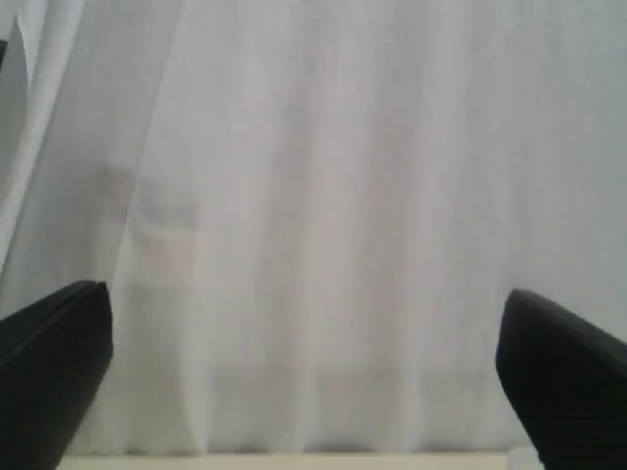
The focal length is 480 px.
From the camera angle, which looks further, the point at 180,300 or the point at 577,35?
the point at 577,35

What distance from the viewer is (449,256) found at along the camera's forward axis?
2.239 ft

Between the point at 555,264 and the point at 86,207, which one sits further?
the point at 555,264

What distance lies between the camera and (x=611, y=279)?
74.2 cm

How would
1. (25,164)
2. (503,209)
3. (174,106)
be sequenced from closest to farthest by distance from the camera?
(25,164)
(174,106)
(503,209)

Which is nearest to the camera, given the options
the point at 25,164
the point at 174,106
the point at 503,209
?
the point at 25,164

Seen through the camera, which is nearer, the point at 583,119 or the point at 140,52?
the point at 140,52

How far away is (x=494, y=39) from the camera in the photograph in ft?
2.213

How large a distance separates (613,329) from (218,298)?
1.978 ft

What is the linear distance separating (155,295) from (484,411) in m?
0.496

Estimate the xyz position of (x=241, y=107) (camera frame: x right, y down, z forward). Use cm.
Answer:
(-8.8, -13.3, 60.5)

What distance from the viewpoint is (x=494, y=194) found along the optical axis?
691 mm

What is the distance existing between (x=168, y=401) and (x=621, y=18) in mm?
829

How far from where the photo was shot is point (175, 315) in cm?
60.0

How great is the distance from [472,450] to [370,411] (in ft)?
0.566

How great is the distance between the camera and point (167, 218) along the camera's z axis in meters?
0.591

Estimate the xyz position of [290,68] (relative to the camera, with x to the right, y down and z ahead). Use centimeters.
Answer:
(-2.7, -18.6, 61.8)

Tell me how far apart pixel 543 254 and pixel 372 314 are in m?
0.273

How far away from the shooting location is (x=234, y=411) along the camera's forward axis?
0.630 m

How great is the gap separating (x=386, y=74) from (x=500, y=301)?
0.362 m

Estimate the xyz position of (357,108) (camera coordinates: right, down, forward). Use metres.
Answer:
(0.060, -0.139, 0.638)

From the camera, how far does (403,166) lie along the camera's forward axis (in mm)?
656

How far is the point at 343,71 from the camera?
2.074ft
